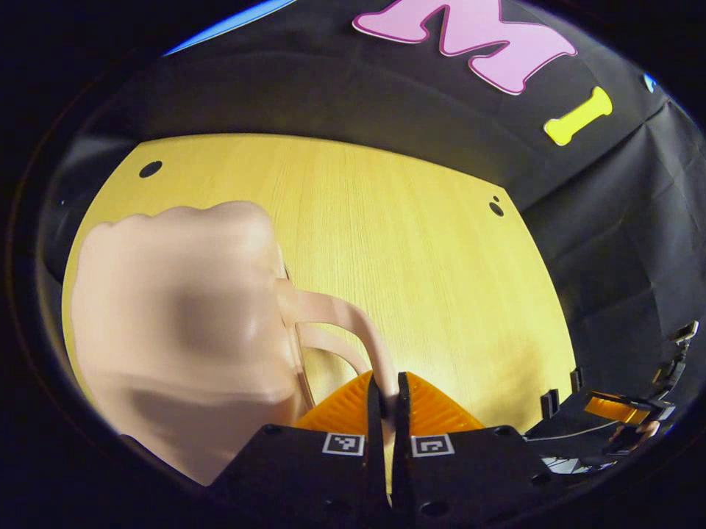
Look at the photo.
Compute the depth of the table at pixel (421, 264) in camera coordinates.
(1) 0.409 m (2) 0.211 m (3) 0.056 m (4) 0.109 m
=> 1
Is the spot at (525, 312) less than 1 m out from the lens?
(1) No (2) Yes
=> 2
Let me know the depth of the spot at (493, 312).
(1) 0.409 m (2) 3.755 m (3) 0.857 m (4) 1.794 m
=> 1
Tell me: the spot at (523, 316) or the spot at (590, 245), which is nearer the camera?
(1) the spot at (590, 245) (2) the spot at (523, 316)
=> 2
